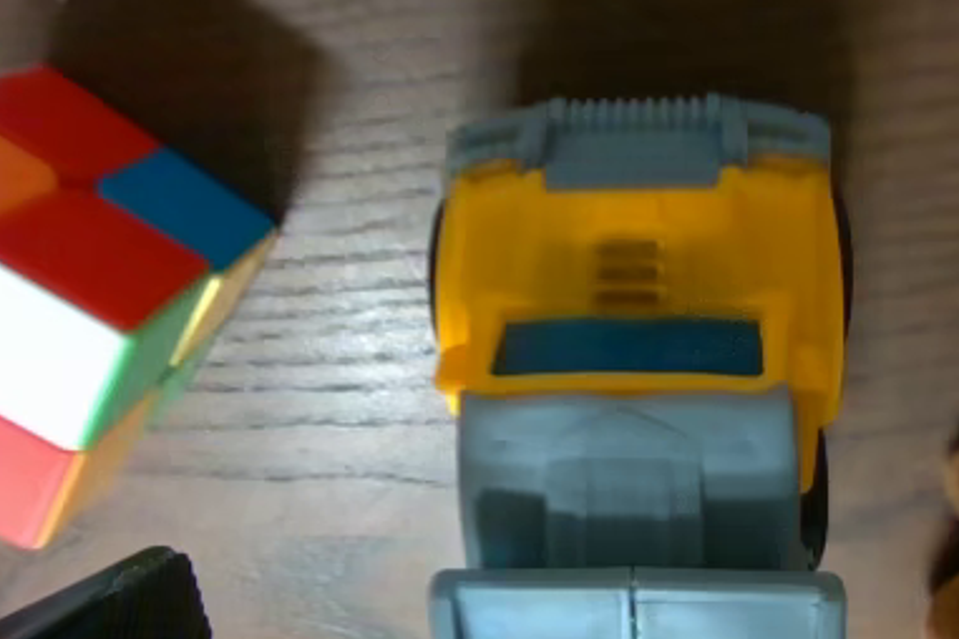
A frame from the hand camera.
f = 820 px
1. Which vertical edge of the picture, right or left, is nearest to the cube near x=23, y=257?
left
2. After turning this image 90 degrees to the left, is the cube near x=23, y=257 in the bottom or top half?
bottom
